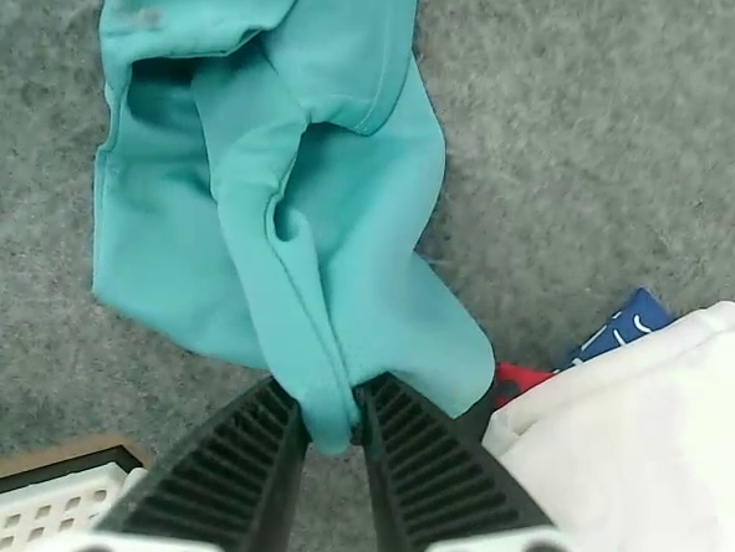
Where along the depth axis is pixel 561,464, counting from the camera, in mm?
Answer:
228 mm.
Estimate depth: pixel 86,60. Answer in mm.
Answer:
230 mm.
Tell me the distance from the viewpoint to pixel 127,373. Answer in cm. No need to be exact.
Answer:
24 cm.
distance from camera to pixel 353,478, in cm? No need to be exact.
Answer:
27 cm.
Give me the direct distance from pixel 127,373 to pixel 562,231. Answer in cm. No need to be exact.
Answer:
22 cm.
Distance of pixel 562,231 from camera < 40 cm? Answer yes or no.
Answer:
Yes.
